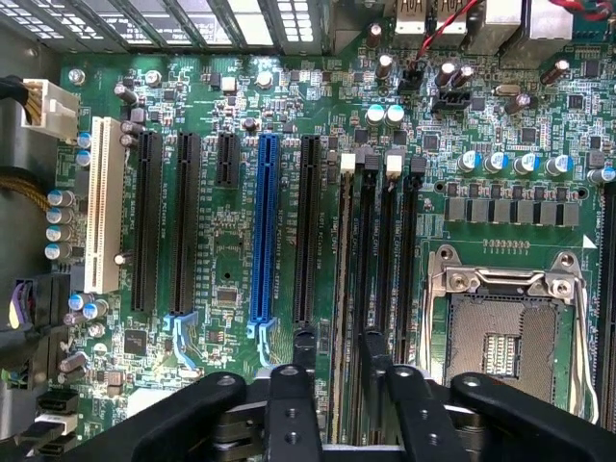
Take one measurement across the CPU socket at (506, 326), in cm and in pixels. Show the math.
True span ≈ 7.4 cm
Endpoints: (421, 318), (586, 335)
Apparent span = √((586 − 421)² + (335 − 318)²) = 166 px
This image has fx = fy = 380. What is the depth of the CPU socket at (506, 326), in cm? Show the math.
Distance = focal length × true span / apparent span = 380 × 7.4 / 166 = 16.9 cm
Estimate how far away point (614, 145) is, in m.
0.177
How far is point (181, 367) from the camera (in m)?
0.193
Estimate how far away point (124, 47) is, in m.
0.191
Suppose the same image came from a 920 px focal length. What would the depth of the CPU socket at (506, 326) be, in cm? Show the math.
Distance = focal length × true span / apparent span = 920 × 7.4 / 166 = 41.0 cm
